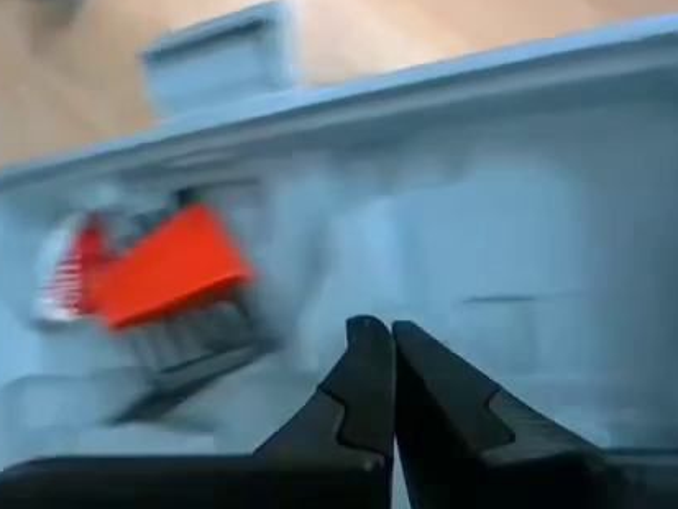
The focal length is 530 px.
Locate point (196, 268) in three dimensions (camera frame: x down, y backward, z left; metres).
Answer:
(0.004, -0.142, 0.038)

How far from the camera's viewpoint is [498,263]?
0.117m

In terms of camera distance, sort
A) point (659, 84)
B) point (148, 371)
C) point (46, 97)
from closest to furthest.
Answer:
point (659, 84) < point (148, 371) < point (46, 97)

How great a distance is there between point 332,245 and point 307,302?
0.016m

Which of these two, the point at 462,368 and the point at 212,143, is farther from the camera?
the point at 212,143

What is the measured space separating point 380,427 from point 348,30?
0.113 m

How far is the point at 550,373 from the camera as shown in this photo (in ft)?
0.372

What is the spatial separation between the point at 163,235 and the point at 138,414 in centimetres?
5.5

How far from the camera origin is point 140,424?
0.526 ft

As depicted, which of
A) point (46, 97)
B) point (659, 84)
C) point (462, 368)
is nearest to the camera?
point (462, 368)

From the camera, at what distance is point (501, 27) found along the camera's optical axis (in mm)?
125

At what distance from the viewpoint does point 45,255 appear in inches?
6.71

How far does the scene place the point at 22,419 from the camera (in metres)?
0.170

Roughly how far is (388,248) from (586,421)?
0.057 m

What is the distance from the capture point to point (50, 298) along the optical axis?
0.170 meters

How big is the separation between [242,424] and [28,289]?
0.086m

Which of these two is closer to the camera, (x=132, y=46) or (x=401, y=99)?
(x=401, y=99)

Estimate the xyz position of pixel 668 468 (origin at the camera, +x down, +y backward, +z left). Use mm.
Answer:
(14, -34, -21)

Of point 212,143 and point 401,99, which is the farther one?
point 212,143

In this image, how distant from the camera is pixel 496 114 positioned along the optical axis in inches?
4.55

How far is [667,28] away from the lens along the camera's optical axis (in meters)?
0.100

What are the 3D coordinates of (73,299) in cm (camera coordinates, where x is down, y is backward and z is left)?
(1.4, -16.6, 8.3)
